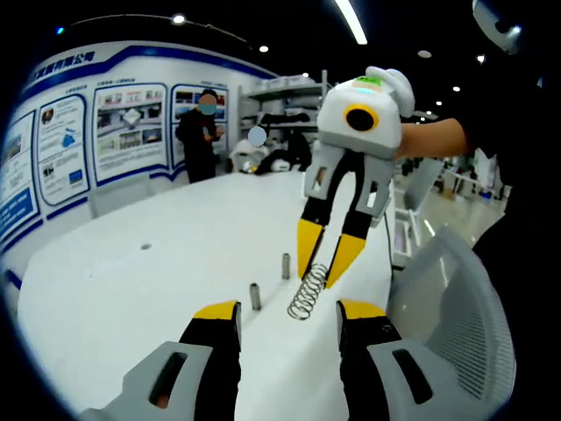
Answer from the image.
the point at [295, 106] depth: 10 ft.
the point at [179, 75] depth: 5 ft.
the point at [157, 160] depth: 6 ft.
the point at [409, 203] depth: 3 ft.
the point at [273, 99] depth: 9 ft.
distance the point at [285, 360] to the point at [179, 75]: 9 ft.
